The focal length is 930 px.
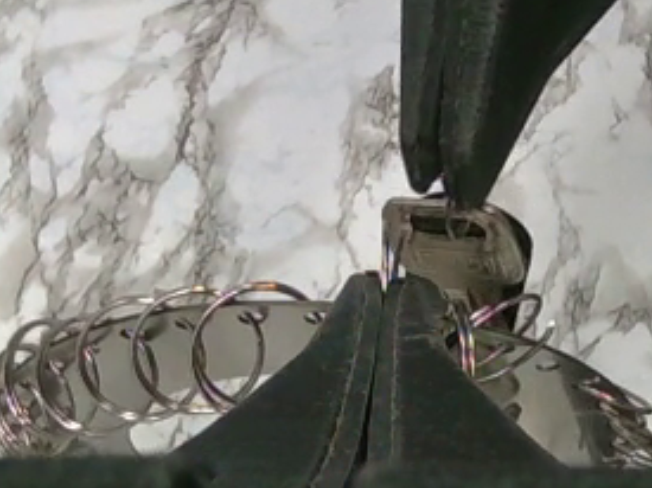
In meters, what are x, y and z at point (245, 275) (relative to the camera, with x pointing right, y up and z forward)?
(-0.042, -0.016, 0.503)

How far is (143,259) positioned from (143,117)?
0.102 meters

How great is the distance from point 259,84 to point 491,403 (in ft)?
1.654

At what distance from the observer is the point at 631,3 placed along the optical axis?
61.6 centimetres

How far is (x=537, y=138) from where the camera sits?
0.551m

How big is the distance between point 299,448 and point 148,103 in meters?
0.512

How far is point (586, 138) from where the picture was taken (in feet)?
1.806

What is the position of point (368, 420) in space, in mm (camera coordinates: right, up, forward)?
(4, -17, 90)

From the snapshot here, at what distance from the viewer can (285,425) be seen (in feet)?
0.291

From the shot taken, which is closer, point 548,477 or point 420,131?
point 548,477

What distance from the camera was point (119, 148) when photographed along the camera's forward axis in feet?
1.818

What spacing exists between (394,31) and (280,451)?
1.797 feet

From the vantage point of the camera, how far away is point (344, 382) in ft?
0.328

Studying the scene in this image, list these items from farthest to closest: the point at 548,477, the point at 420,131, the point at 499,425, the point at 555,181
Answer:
the point at 555,181, the point at 420,131, the point at 499,425, the point at 548,477

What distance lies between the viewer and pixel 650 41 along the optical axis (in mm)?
595

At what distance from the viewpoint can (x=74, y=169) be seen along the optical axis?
546 millimetres

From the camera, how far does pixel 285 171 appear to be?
1.776 ft

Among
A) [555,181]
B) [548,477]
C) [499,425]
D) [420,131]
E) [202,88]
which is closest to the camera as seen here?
[548,477]

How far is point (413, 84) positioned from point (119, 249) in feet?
1.330

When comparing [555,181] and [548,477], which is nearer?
[548,477]

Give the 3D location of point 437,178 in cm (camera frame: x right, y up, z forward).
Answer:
(1.6, 1.0, 13.4)

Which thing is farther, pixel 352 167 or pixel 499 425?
pixel 352 167

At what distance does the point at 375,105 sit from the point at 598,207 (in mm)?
149
